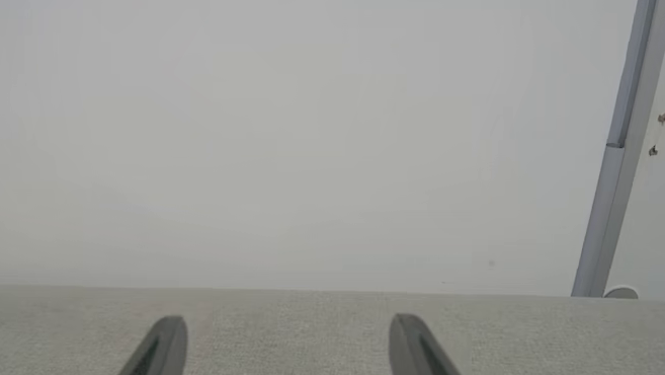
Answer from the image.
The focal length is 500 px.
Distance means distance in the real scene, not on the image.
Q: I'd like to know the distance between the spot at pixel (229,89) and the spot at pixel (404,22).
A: 0.199 metres
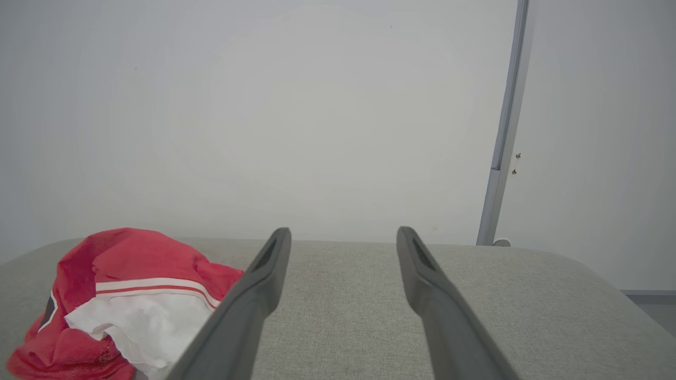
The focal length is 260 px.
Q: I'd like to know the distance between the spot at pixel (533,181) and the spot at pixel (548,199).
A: 0.066 metres
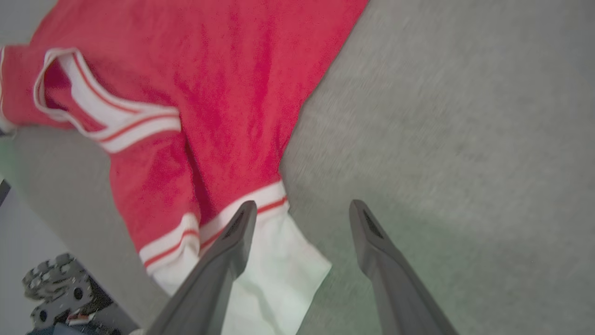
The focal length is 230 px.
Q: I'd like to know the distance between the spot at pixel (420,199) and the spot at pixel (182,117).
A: 0.181 metres
